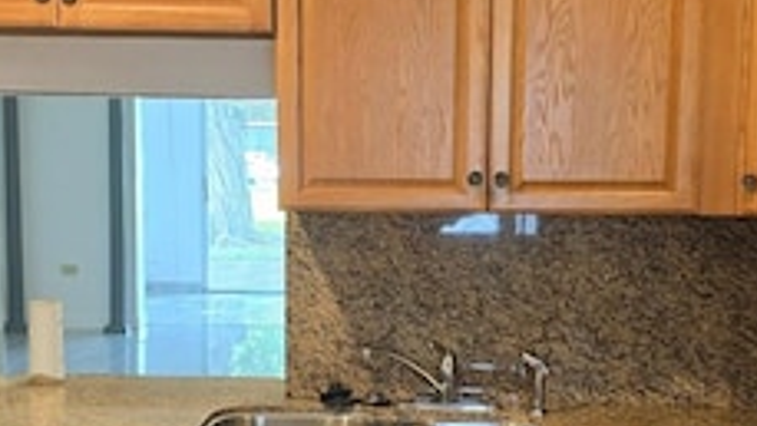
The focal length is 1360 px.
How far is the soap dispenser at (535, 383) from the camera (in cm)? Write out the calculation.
Opposite edges: (531, 350), (543, 416)
Actual size ≈ 15.7 cm
Size in pixels = √((543 − 531)² + (416 − 350)²) = 67 px
Distance = focal length × actual size ÷ size in pixels = 1360 × 15.7 ÷ 67 = 318.7 cm
